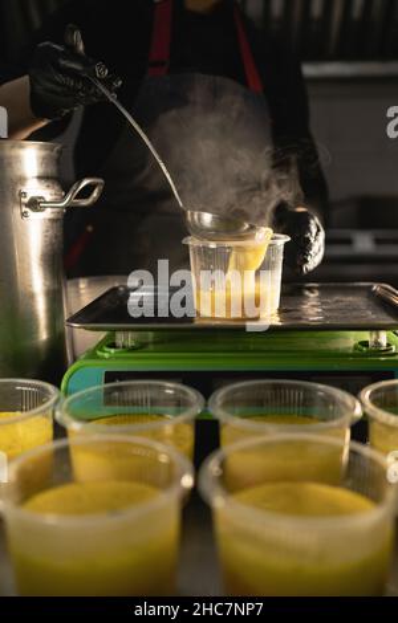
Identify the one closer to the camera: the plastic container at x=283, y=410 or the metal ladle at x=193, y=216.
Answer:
Going with the plastic container.
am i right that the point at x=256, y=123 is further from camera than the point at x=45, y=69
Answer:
Yes.
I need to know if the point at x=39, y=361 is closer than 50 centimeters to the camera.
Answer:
No.
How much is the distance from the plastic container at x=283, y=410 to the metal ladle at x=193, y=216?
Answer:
31.3 centimeters
